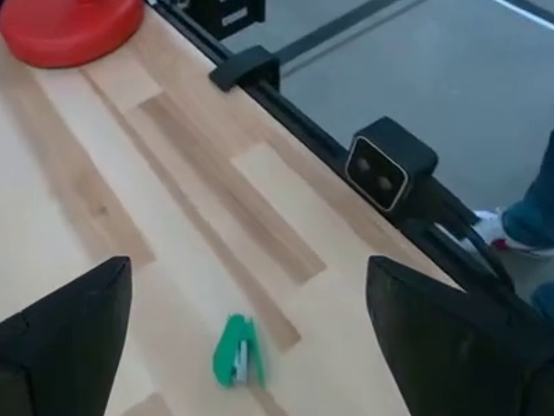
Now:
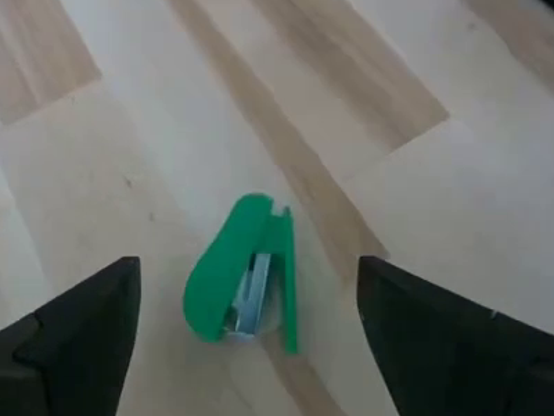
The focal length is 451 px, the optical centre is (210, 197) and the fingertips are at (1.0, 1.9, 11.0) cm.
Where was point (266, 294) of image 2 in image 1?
[247, 359]
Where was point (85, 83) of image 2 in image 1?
[150, 263]
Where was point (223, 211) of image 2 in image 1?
[223, 323]
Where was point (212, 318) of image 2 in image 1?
[226, 373]
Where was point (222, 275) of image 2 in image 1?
[227, 352]
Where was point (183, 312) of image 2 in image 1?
[213, 372]
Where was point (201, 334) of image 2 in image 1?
[222, 383]
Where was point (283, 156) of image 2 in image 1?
[248, 292]
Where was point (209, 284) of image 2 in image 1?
[222, 357]
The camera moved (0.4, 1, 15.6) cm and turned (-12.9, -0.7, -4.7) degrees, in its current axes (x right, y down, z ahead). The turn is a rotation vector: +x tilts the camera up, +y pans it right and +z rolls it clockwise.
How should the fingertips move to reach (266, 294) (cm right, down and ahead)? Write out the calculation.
In image 1: (247, 359)
Lens distortion: small
With the camera's turn undone = (247, 359) rotated by (12.9, 0.7, 4.7) degrees = (242, 254)
Parallax in y = 254 − 294 = -40 px
Pixels from centre = 254 − 197 = 57 px
Depth = (focal length × move down − pixels from centre × move ahead) / parallax = (451 × 1 − 57 × 15.6) / (-40) = (451 − 889.2) / (-40) = -438.2 / (-40) = 11.0 cm
Right of the camera = (x − centre x) × depth / focal length = (266 − 210) × 11.0 / 451 = 1.4 cm
Down from the camera = (y − centre y) × depth / focal length = (294 − 197) × 11.0 / 451 = 2.4 cm
From the fingertips = (right, down, depth) − fingertips = (1.4, 2.4, 11.0) − (1.0, 1.9, 11.0) = (0.4, 0.5, 0.0) cm
Would closing now pinch that exact spot? yes
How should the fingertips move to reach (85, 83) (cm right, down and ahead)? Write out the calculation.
In image 1: (150, 263)
Lens distortion: small
With the camera's turn undone = (150, 263) rotated by (12.9, 0.7, 4.7) degrees = (155, 156)
Parallax in y = 156 − 83 = 73 px
Pixels from centre = 156 − 197 = -41 px
Depth = (focal length × move down − pixels from centre × move ahead) / parallax = (451 × 1 − (-41) × 15.6) / 73 = (451 − (-639.6)) / 73 = 1090.6 / 73 = 14.9 cm
Right of the camera = (x − centre x) × depth / focal length = (85 − 210) × 14.9 / 451 = -4.1 cm
Down from the camera = (y − centre y) × depth / focal length = (83 − 197) × 14.9 / 451 = -3.8 cm
From the fingertips = (right, down, depth) − fingertips = (-4.1, -3.8, 14.9) − (1.0, 1.9, 11.0) = (-5.1, -5.7, 3.9) cm
Would closing now pinch that exact spot? no
